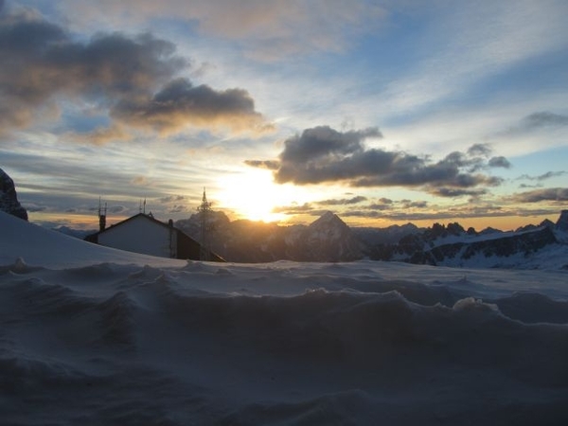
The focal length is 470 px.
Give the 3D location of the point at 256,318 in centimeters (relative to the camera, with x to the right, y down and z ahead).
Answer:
(-31, 118, 528)

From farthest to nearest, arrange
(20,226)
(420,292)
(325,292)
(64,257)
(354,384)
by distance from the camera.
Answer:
(20,226) → (64,257) → (420,292) → (325,292) → (354,384)

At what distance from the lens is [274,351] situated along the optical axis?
4805 millimetres

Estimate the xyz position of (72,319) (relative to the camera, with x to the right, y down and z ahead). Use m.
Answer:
(-2.52, 1.27, 5.61)

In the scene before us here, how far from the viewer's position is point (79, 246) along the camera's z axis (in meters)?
16.9

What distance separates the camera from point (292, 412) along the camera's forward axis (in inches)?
144

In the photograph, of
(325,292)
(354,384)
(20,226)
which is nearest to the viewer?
(354,384)

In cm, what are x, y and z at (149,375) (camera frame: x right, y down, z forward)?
(-122, 146, 424)

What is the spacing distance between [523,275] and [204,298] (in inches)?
421

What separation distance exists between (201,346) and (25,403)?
170 cm

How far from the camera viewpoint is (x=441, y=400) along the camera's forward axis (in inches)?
149

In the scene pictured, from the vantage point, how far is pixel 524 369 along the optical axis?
4125mm

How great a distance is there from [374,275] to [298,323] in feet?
17.8

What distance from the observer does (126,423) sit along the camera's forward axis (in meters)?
3.48

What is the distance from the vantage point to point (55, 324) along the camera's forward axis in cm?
554

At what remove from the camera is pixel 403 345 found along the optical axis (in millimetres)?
4711

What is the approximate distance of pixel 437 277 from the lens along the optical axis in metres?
10.5

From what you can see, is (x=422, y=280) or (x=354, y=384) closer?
(x=354, y=384)

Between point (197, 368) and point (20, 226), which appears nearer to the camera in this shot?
point (197, 368)

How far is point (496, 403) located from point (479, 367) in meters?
0.59

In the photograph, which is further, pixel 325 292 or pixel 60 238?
pixel 60 238

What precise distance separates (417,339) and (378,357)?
46 cm

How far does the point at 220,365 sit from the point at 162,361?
0.56 metres
